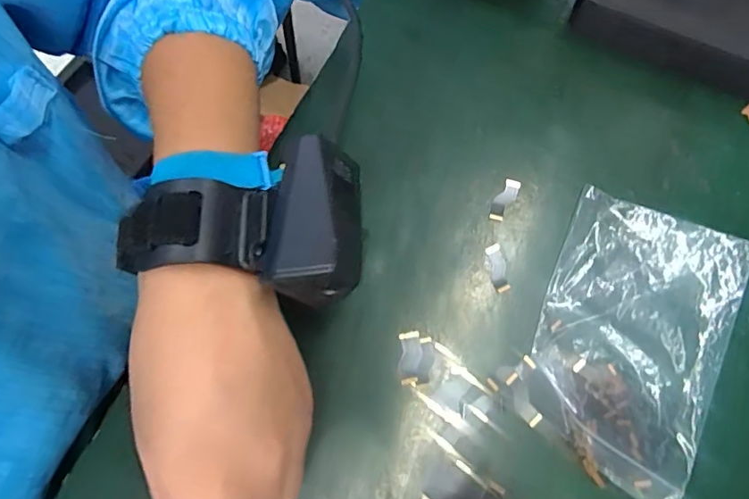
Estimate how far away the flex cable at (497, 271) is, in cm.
28.8
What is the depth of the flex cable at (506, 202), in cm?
30.0
